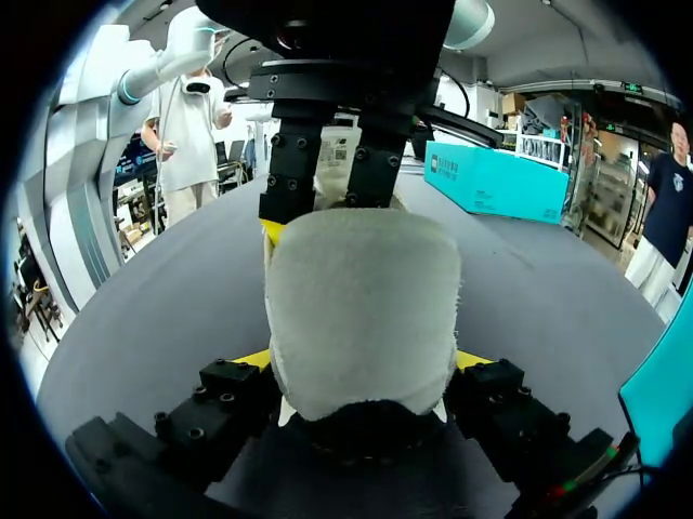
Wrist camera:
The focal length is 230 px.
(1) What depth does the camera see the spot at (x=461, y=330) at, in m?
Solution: 0.166 metres.
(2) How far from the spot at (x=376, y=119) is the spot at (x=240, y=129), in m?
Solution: 4.361 metres.
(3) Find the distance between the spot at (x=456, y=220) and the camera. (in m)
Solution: 0.389 metres.
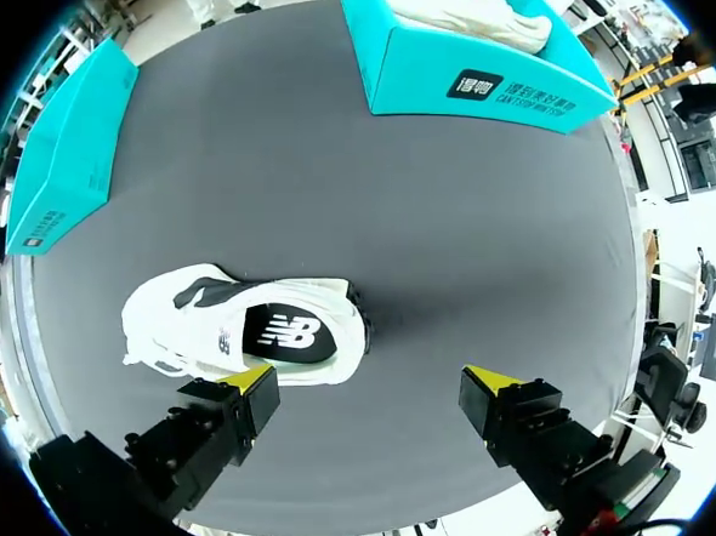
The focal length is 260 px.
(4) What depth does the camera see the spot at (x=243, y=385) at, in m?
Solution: 0.088 metres.
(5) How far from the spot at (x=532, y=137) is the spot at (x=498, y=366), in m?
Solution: 0.347 metres.
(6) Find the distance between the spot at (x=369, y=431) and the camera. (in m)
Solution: 0.271 metres.
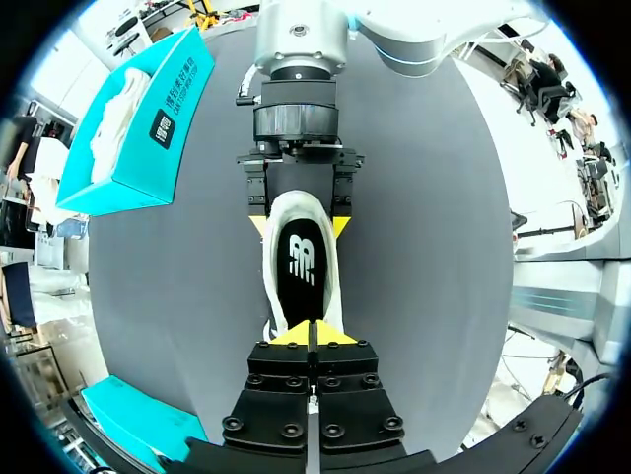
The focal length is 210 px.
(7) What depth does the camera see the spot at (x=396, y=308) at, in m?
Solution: 0.282 metres.
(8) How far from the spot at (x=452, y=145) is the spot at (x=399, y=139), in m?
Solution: 0.119 metres.
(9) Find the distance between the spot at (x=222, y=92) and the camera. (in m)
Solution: 0.310 metres.
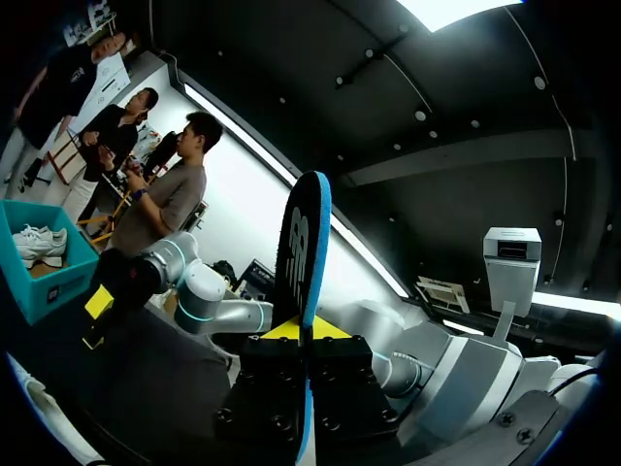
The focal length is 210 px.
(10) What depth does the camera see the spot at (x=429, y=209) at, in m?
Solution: 2.700 metres.
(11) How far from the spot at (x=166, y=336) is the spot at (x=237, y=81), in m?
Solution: 3.411 metres.
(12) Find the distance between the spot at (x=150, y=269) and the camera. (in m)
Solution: 0.291 metres.
